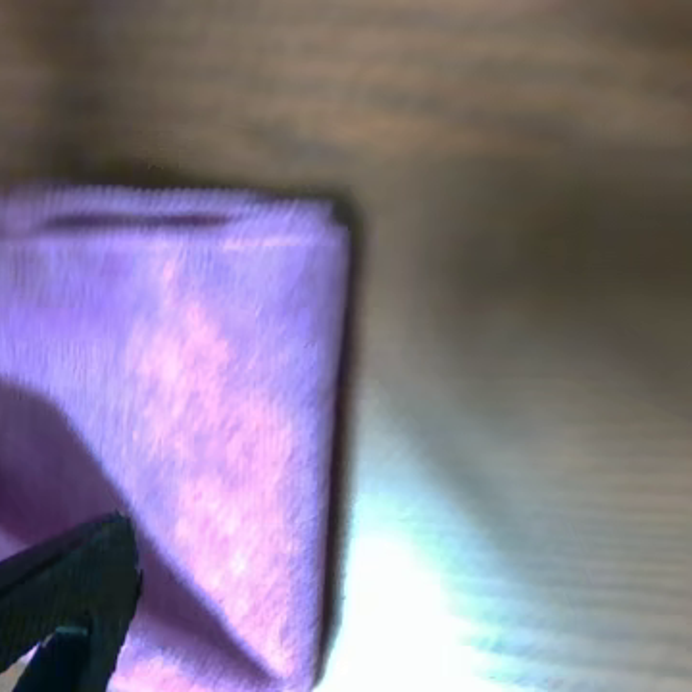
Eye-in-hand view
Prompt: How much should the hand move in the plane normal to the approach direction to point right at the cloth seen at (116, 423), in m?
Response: Go 0.098 meters left and 0.030 meters down.

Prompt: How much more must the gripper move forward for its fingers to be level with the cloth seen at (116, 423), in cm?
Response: Close to 9.0 centimeters.

